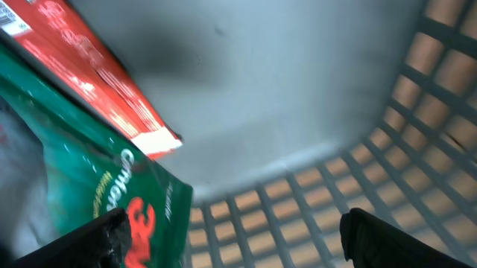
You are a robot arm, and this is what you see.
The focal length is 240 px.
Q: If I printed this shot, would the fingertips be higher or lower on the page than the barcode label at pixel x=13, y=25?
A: In the shot, the fingertips appear lower than the barcode label at pixel x=13, y=25.
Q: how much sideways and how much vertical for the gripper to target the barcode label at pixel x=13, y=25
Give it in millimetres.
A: 87 millimetres to the left and 69 millimetres up in the end effector's frame.
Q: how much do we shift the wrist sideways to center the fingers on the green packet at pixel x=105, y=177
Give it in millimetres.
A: About 78 millimetres to the left.
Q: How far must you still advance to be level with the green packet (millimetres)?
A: Approx. 44 millimetres.
